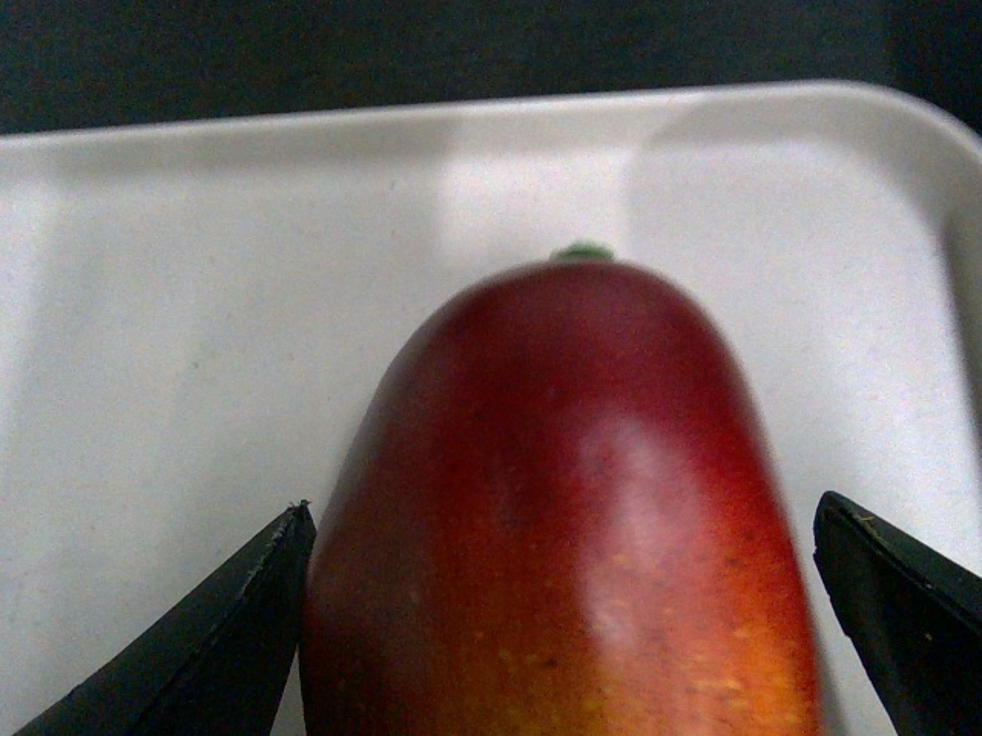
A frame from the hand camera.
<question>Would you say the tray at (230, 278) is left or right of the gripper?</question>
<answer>left</answer>
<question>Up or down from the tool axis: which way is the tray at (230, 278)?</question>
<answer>up</answer>
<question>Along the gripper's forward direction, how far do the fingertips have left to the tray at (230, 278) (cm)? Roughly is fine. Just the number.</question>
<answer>5</answer>
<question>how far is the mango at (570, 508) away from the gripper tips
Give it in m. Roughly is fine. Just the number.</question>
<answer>0.03</answer>
